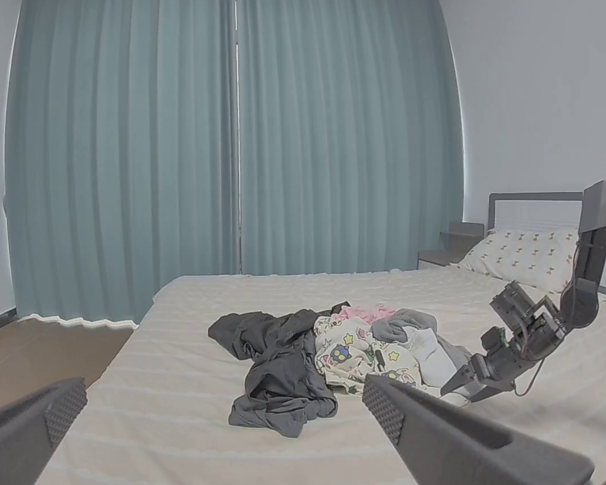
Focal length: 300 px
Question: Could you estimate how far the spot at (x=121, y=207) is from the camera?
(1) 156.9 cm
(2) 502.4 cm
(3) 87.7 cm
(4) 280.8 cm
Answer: 1

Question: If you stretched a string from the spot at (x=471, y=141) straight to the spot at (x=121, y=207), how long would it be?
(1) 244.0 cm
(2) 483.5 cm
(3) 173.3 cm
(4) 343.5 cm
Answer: 1

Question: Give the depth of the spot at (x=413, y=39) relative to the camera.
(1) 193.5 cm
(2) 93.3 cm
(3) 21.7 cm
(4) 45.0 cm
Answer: 1

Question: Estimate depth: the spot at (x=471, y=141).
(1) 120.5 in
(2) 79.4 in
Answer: 2

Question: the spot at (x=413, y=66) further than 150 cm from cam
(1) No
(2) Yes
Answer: 2

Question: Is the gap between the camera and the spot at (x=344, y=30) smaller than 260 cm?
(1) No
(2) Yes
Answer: 2

